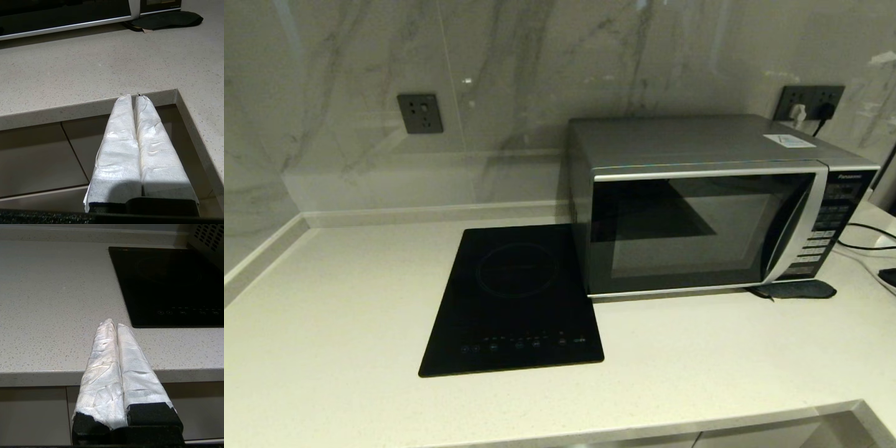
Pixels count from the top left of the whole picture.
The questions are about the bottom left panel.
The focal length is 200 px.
Check whether the distance from the camera to the spot at pixel (126, 256) exceeds 10 inches. True or false?
true
Does the camera see the spot at pixel (20, 277) at a greater distance than the spot at pixel (75, 372)? True or false?
true
Identify whichever of the spot at pixel (102, 303) and the spot at pixel (49, 390) lies farther from the camera.
spot at pixel (102, 303)
The spot at pixel (102, 284) is how far from the camera? [inches] No need to be exact.
21
